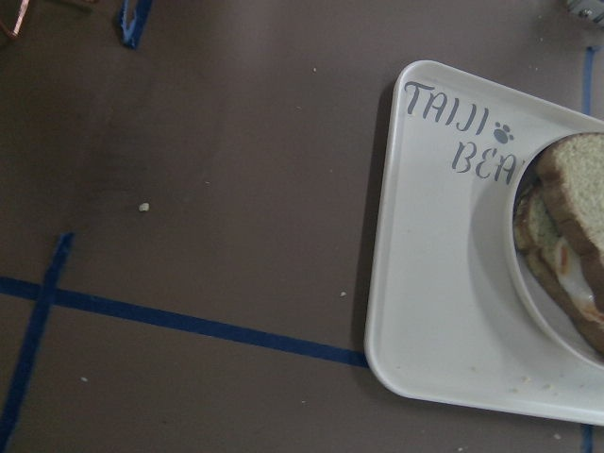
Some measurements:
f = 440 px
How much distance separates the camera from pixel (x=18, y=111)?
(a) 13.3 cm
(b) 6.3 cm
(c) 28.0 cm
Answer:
c
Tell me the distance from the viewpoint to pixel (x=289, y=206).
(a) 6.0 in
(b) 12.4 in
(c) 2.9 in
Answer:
b
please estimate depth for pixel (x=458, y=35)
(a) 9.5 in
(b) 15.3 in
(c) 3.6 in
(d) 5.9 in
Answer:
b
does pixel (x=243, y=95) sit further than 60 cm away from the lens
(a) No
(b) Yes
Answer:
a
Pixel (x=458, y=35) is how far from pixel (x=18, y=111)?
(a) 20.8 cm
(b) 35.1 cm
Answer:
b
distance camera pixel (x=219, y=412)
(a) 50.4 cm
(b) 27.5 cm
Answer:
b
